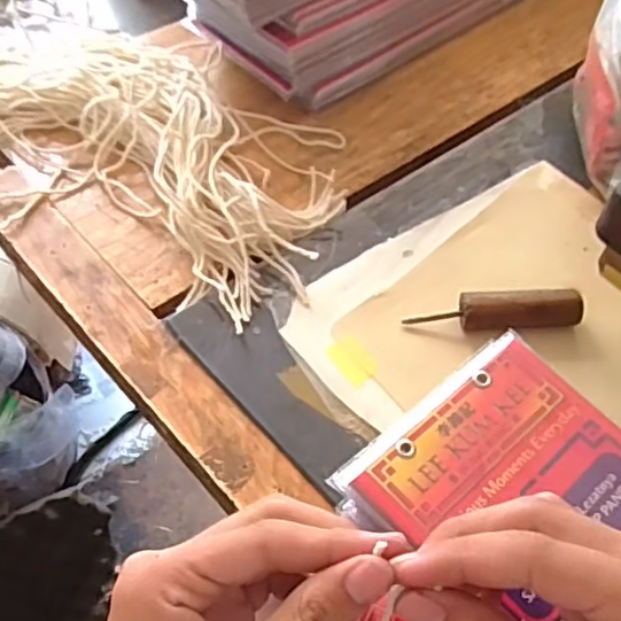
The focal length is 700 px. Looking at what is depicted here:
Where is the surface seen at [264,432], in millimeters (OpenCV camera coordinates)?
(-23, 63, 352)

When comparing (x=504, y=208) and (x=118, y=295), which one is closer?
(x=118, y=295)

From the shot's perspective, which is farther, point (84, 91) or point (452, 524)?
point (84, 91)

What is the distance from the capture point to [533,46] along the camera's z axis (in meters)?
0.577

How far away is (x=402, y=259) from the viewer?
16.81 inches

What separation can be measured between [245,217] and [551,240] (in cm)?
18.3

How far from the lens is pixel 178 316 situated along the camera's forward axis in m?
0.397

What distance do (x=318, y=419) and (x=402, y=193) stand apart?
177 millimetres

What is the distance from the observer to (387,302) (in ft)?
1.328

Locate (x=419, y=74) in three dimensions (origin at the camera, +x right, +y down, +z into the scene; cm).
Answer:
(8.2, -16.7, 54.9)

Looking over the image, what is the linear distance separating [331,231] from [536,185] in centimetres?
13.9

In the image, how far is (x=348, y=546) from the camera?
0.689ft

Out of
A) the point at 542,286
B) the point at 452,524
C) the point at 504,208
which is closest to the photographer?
the point at 452,524

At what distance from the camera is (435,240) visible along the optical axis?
437 millimetres

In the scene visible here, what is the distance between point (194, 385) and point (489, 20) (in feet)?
1.330

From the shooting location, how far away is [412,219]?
0.448 m

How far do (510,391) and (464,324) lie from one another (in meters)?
0.083

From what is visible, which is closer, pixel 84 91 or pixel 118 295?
pixel 118 295

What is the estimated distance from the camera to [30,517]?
1.042 meters

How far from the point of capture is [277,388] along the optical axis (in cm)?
36.8

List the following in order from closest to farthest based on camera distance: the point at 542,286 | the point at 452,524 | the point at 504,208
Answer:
the point at 452,524, the point at 542,286, the point at 504,208

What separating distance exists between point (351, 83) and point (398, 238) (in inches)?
5.60

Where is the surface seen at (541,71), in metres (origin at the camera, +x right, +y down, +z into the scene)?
(0.174, -0.173, 0.555)
